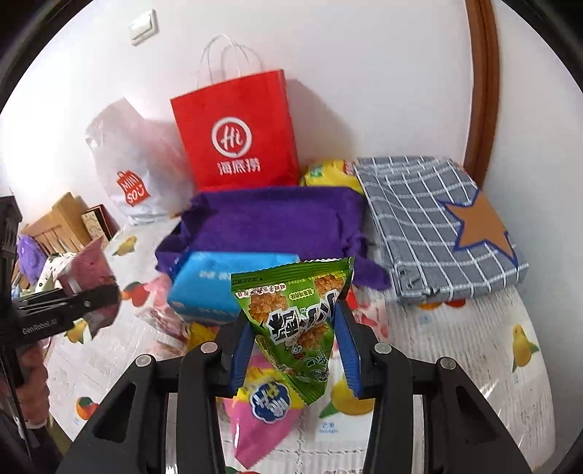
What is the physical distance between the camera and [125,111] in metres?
0.314

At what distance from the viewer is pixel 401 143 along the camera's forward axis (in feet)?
1.510

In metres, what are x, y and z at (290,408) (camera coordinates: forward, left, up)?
(0.149, 0.004, -0.130)

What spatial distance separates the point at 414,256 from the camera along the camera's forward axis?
10.50 inches

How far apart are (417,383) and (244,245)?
34.4 cm

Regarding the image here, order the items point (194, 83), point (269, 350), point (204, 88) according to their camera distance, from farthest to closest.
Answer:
point (194, 83)
point (204, 88)
point (269, 350)

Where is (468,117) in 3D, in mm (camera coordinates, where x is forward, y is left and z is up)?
(368, -437, 332)

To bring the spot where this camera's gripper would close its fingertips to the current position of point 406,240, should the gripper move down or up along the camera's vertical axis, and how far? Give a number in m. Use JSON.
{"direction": "up", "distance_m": 0.047}

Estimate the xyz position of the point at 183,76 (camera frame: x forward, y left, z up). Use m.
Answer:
(0.364, 0.265, 0.407)

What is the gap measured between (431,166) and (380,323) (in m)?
0.361

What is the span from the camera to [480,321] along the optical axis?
213 mm

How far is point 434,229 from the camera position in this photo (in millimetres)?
318

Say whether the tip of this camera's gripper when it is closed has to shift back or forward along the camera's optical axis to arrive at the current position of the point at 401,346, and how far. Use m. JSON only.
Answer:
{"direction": "forward", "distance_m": 0.090}

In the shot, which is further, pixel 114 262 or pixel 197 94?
pixel 114 262

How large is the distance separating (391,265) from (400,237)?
0.135 ft

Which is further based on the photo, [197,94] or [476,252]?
[197,94]

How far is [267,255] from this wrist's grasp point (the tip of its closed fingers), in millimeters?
147

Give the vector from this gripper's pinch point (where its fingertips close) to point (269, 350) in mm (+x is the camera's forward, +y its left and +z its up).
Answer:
(-23, 14, -15)

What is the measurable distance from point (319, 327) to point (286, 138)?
0.362 metres

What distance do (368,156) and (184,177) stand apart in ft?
1.462

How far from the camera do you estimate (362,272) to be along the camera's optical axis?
278 mm

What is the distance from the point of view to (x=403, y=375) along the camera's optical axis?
60 mm

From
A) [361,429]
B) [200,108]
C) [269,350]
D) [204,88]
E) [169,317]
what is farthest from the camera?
[200,108]

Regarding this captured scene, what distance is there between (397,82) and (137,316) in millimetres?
681

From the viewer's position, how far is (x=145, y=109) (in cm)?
41.4

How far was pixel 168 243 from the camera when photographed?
0.363 m

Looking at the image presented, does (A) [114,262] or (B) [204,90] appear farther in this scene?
(A) [114,262]
